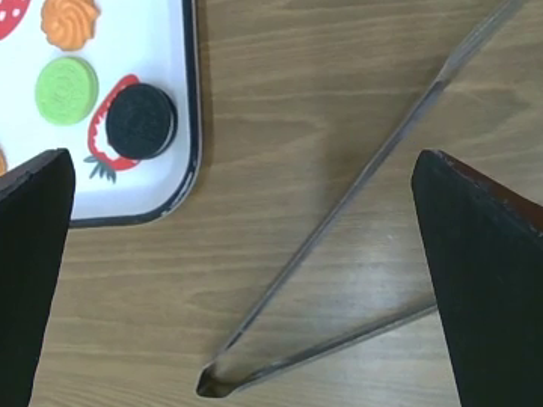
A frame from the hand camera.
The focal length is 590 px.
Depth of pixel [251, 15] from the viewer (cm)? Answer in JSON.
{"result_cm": 33.7}
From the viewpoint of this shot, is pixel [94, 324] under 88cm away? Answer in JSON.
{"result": true}
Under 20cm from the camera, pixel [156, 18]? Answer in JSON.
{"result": false}
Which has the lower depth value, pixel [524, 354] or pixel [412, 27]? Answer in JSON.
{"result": "pixel [524, 354]"}
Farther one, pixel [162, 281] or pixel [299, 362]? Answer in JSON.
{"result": "pixel [162, 281]"}
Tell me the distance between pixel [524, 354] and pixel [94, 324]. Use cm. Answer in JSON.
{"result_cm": 31.2}
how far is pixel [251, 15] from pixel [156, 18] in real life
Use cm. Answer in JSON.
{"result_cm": 5.9}
